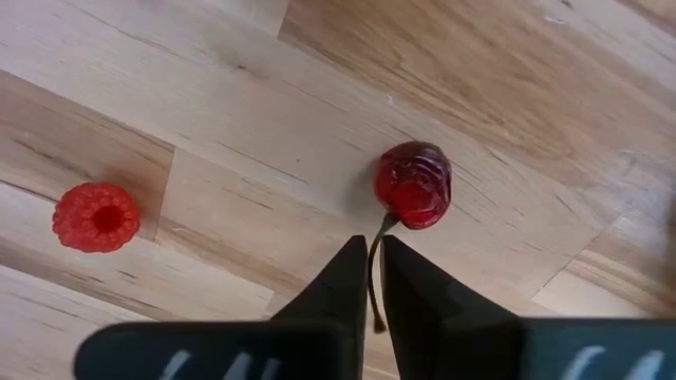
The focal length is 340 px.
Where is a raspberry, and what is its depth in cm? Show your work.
Location: (97, 223)
Edge pixels: (96, 183), (96, 251)
Size in pixels = 251 − 183 = 68 px
True size ≈ 2.2 cm
Distance from the camera = focal length × true size ÷ size in pixels = 340 × 2.2 ÷ 68 = 11.0 cm
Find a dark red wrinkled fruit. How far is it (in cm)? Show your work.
Location: (412, 184)
Edge pixels: (411, 228), (414, 141)
Size in pixels = √((414 − 411)² + (228 − 141)²) = 87 px
True size ≈ 2.6 cm
Distance from the camera = focal length × true size ÷ size in pixels = 340 × 2.6 ÷ 87 = 10.2 cm
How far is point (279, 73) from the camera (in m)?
0.096
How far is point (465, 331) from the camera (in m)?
0.048
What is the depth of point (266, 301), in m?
0.141
